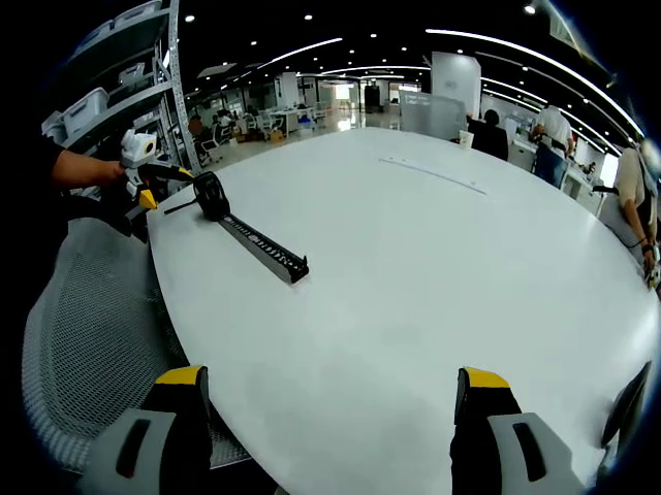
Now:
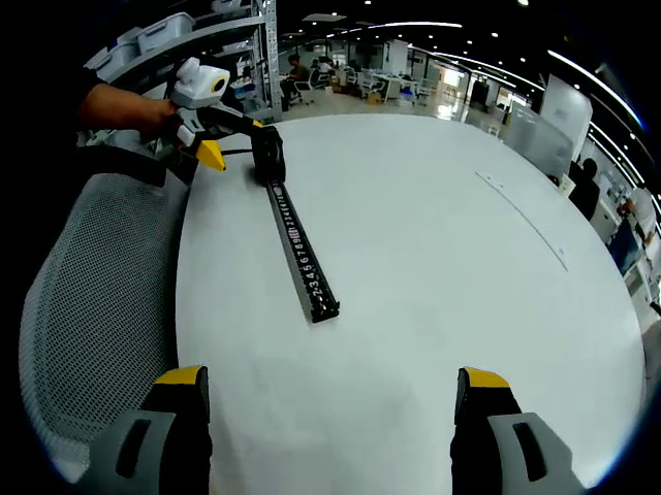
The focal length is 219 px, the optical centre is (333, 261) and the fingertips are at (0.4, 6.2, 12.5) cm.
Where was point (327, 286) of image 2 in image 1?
[305, 262]
